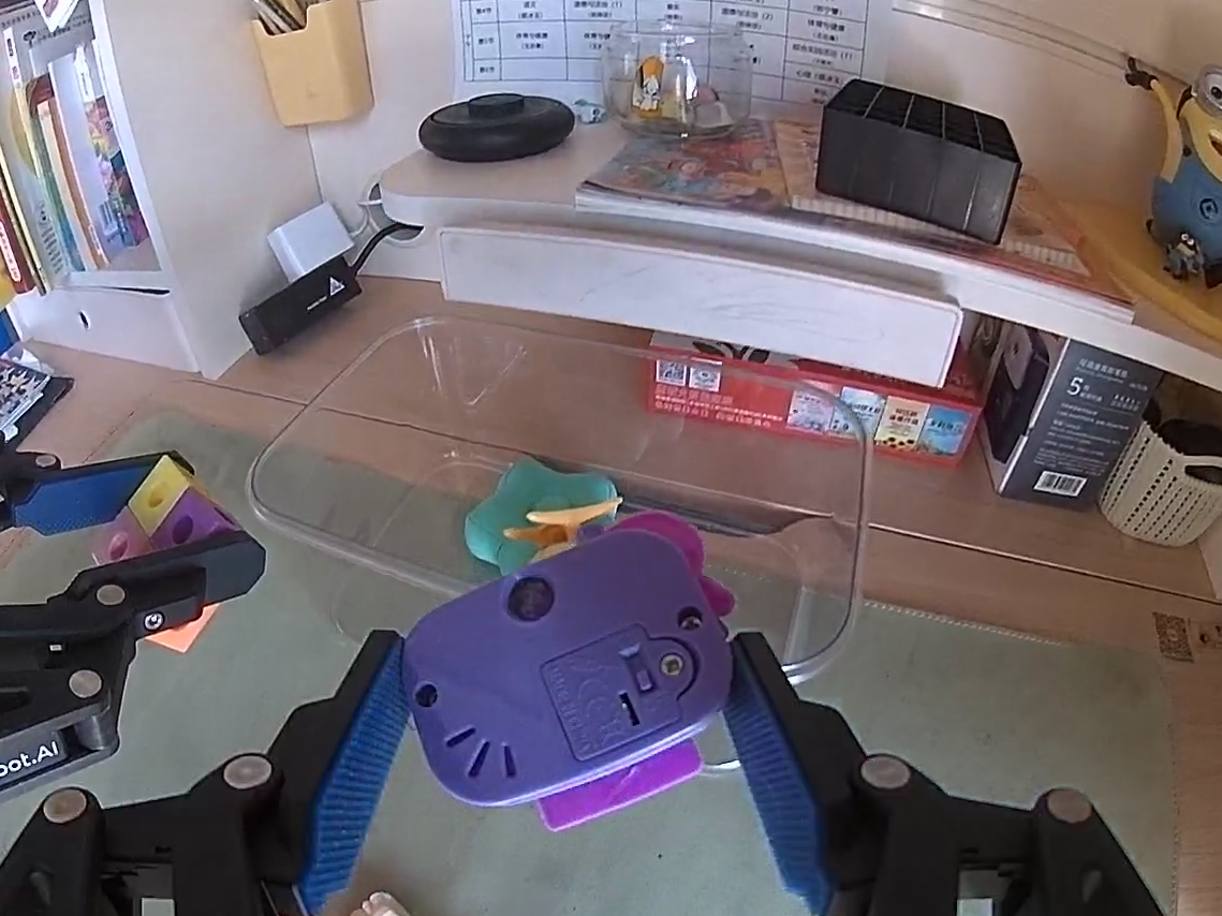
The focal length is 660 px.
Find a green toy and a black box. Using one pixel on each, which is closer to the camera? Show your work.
Green toy: pixel (529, 488), depth ≈ 33.2 cm
Black box: pixel (893, 149), depth ≈ 22.7 cm
Depths: 22.7 < 33.2
Closer: black box
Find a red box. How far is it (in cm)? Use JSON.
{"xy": [910, 420], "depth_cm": 35.9}
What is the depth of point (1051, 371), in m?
0.286
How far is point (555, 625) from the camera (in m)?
0.109
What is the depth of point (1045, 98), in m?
0.283
